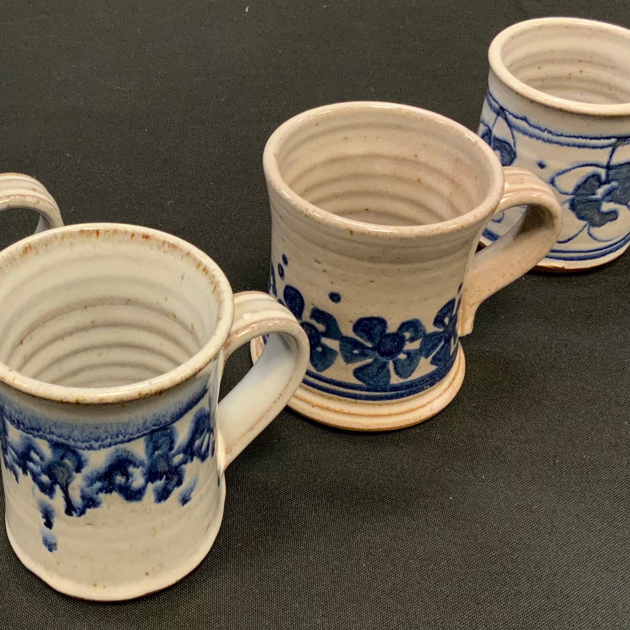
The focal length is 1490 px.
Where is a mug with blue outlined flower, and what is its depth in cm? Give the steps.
Position in the image: (391, 254)
Opposite edges: (369, 429), (406, 105)
Apparent size = √((406 - 369)² + (429 - 105)²) = 326 px
Real size ≈ 12.4 cm
Distance = focal length × real size / apparent size = 1490 × 12.4 / 326 = 56.7 cm
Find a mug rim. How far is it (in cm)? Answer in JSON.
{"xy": [111, 391], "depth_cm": 45.4}
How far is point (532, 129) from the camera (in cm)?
60.9
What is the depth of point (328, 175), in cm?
59.6
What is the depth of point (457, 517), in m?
0.549
